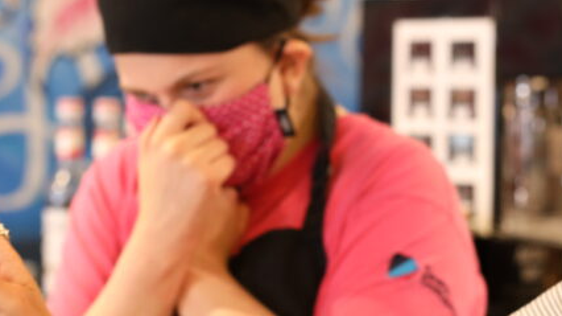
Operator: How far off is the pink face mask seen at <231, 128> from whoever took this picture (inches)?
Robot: Close to 71.1 inches.
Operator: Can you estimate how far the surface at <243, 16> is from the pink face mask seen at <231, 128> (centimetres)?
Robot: 10.4 centimetres
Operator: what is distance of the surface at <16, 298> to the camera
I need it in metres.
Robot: Maybe 1.449 metres.
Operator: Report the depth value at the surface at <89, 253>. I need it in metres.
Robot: It's about 1.848 metres away.
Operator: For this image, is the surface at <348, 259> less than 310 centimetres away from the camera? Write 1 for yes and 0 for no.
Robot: 1
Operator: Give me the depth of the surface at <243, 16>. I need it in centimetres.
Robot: Looks like 175.3 centimetres.
